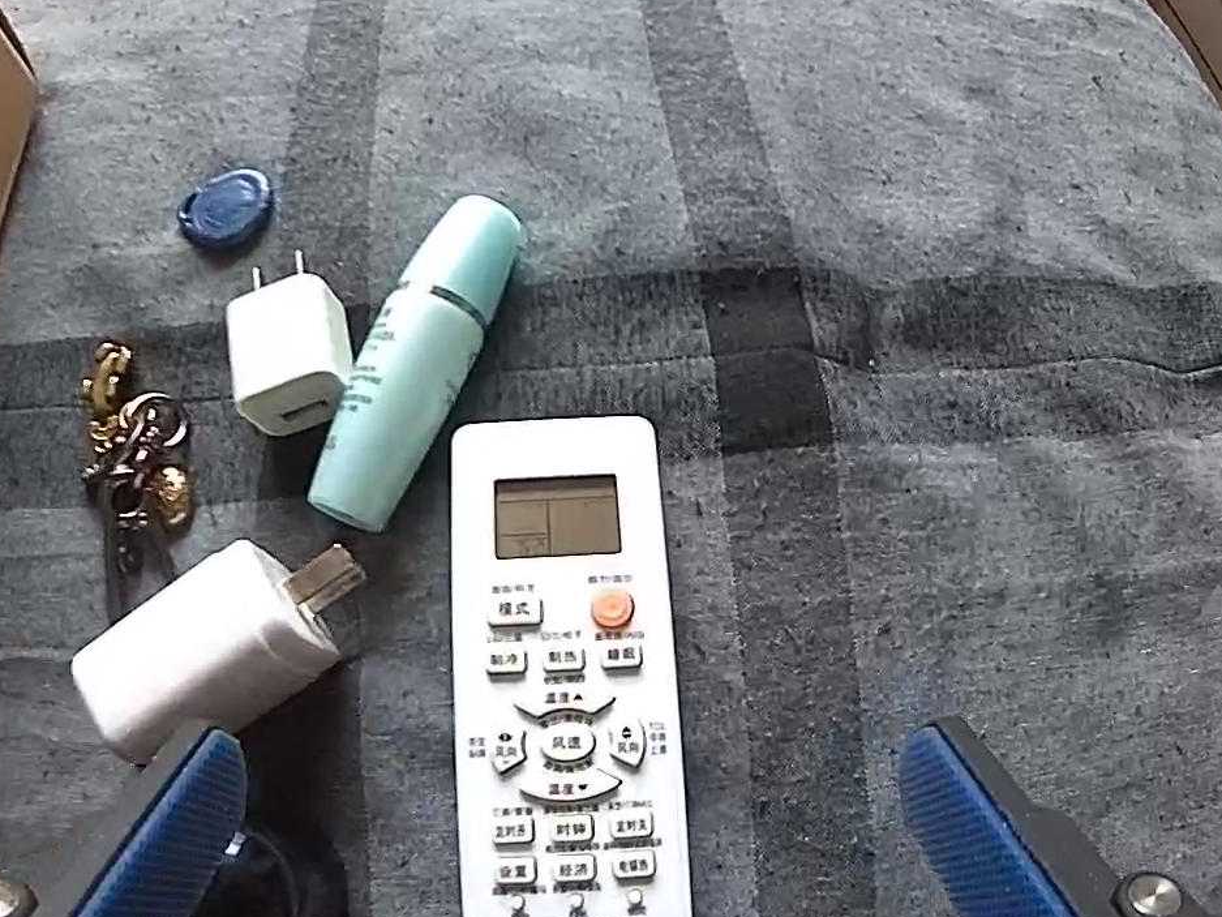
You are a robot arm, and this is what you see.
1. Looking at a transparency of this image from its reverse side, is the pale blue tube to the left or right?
Right
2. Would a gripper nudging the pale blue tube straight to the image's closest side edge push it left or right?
Left
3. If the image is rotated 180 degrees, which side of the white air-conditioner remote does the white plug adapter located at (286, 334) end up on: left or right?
Right
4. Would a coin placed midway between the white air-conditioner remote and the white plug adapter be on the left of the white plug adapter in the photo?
No
